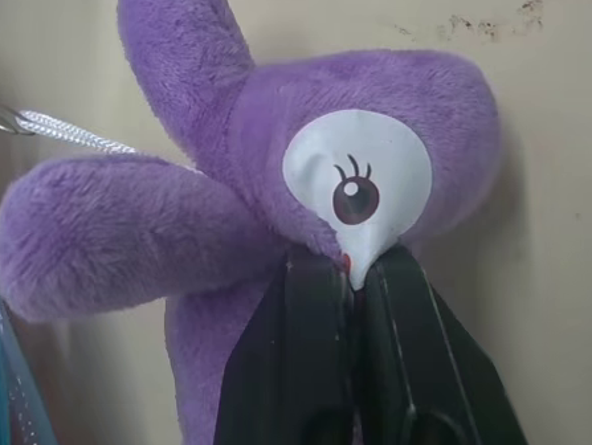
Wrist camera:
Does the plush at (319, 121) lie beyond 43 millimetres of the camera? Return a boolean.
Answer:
True
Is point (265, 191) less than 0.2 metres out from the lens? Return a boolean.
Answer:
True
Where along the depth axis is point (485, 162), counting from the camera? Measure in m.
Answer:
The depth is 0.099 metres.
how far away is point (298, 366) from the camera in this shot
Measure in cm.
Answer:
Roughly 6.3 centimetres from the viewpoint.
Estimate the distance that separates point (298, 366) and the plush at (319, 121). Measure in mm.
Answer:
That's roughly 46 millimetres.
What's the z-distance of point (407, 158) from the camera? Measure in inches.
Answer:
It's about 3.5 inches away.
